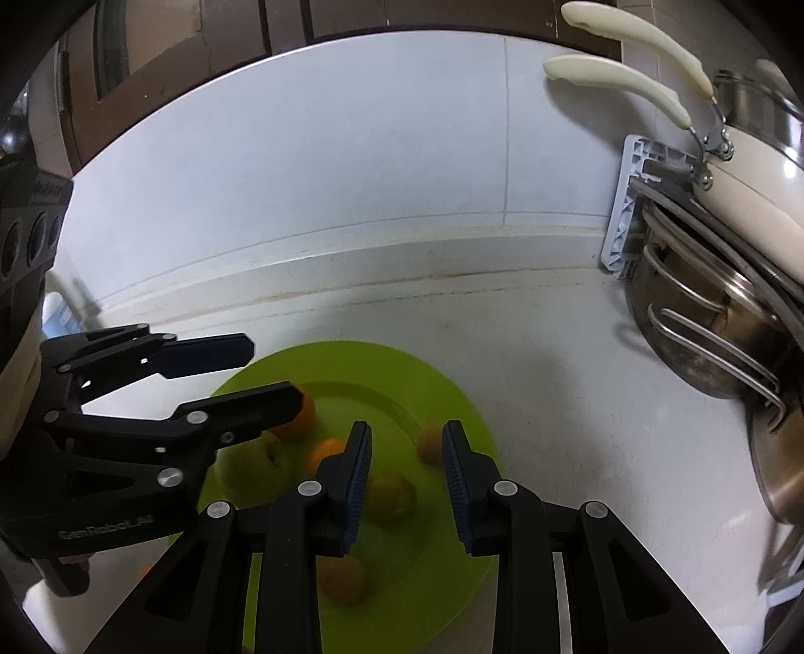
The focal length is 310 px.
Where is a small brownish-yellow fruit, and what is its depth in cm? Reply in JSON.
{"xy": [428, 443], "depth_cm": 16.9}
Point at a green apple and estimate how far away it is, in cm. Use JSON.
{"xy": [252, 471], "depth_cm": 13.5}
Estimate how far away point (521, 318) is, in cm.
26.4
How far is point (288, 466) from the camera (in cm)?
15.6
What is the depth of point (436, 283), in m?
0.309
